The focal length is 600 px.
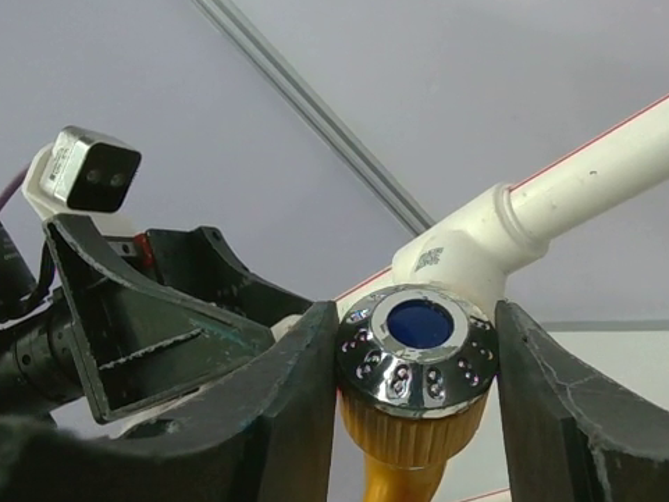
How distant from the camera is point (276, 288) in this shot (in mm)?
378

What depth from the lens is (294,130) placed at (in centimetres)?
89.0

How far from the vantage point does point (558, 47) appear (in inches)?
21.18

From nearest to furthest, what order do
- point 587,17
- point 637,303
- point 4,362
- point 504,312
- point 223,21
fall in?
point 504,312 < point 4,362 < point 587,17 < point 637,303 < point 223,21

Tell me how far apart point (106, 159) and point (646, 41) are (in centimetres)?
42.2

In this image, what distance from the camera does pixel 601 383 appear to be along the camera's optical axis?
0.09m

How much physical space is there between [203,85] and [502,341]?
798 millimetres

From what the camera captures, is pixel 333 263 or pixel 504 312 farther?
pixel 333 263

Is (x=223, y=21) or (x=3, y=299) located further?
(x=223, y=21)

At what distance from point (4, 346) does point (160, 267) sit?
0.09 metres

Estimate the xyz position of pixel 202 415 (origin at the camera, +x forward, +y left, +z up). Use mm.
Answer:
(84, 17, -22)

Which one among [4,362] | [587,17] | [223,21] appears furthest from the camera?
[223,21]

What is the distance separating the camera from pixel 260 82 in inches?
34.78

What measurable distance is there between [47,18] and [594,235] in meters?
0.72

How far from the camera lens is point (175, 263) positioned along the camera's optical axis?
15.20 inches

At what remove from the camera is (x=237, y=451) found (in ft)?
0.21

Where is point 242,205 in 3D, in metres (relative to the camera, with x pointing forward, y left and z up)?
(0.844, 0.121, 0.063)

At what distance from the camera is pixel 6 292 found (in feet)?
1.22

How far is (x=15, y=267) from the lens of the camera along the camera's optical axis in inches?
14.95

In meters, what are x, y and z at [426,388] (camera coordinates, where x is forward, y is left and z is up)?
(0.119, -0.019, -0.028)

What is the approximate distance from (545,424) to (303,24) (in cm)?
78.1

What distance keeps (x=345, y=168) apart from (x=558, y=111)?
0.38 meters
